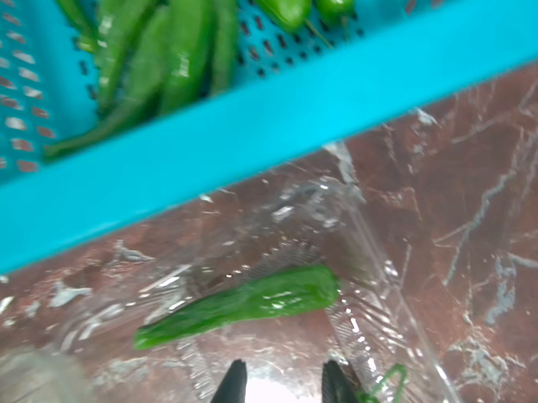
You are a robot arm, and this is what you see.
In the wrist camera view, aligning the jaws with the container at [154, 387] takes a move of 75mm left and 63mm down.
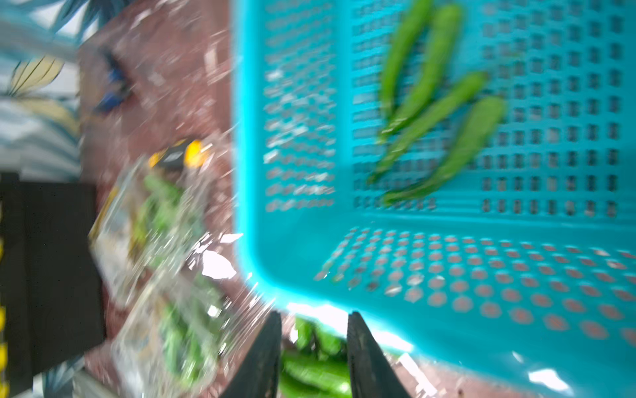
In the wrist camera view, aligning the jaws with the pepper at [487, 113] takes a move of 116mm right and 67mm up.
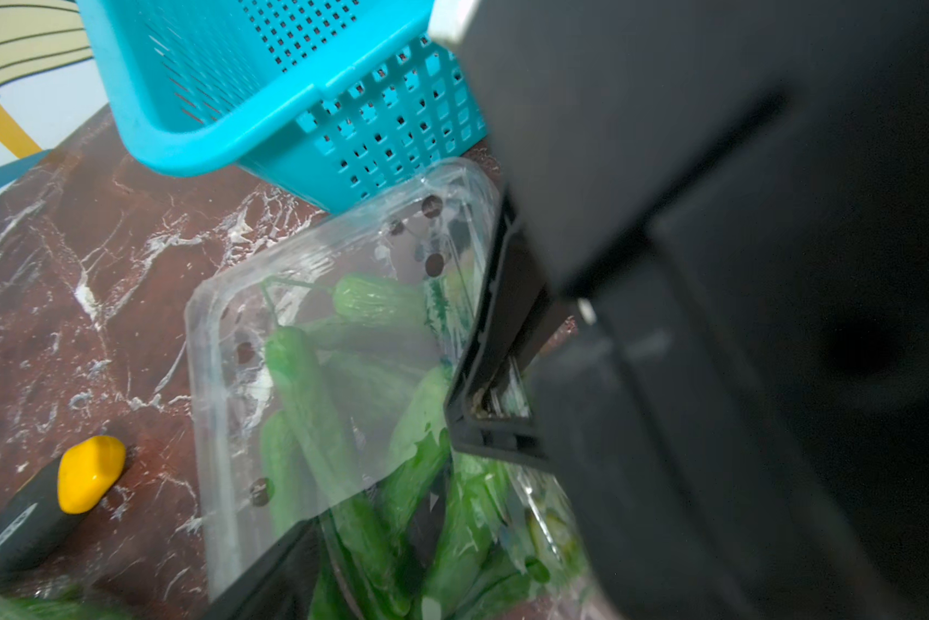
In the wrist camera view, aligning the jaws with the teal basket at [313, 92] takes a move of 50mm left and 97mm up.
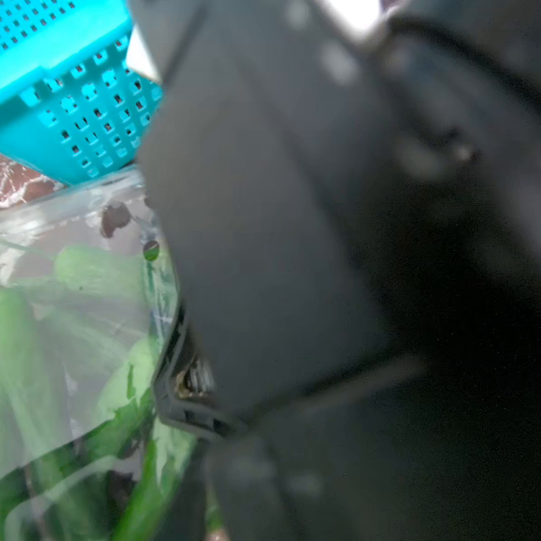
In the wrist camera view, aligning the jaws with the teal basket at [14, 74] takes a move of 69mm left and 97mm up.
